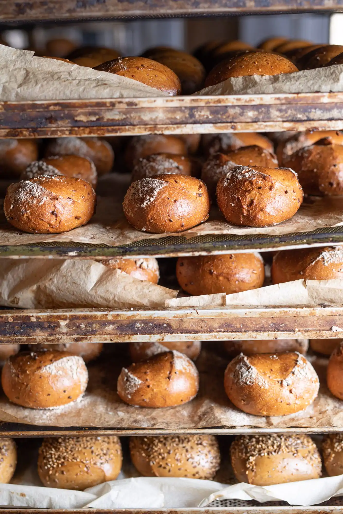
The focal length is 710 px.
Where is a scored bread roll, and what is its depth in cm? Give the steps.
Pixel: (271, 383)
Edges: (224, 382), (318, 384)
Size in pixels = sqrt((318 - 224)^2 + (384 - 382)^2) = 94 px
Real size: about 10.6 cm
Depth = focal length * real size / size in pixels = 710 * 10.6 / 94 = 80.1 cm
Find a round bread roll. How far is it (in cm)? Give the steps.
Pixel: (249, 66)
Edges: (209, 73), (289, 60)
Size in pixels = sqrt((289 - 209)^2 + (73 - 60)^2) = 81 px
Real size: about 8.3 cm
Depth = focal length * real size / size in pixels = 710 * 8.3 / 81 = 72.8 cm
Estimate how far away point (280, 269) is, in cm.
80.1
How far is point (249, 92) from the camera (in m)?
0.68
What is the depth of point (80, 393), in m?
0.82
